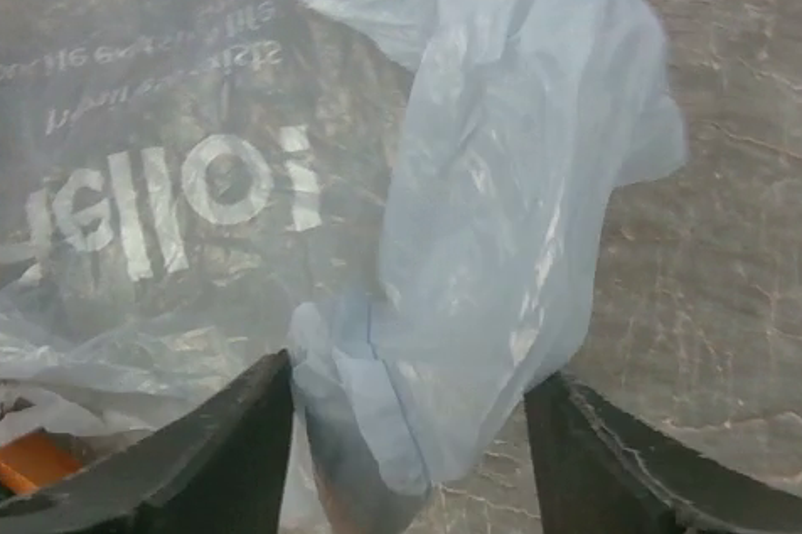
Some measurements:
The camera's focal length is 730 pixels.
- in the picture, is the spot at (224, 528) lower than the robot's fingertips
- Yes.
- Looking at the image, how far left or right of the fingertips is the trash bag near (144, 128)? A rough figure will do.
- Left 12 cm.
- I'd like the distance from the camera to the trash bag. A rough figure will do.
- Around 33 cm.
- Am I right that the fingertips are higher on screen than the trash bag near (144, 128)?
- No.
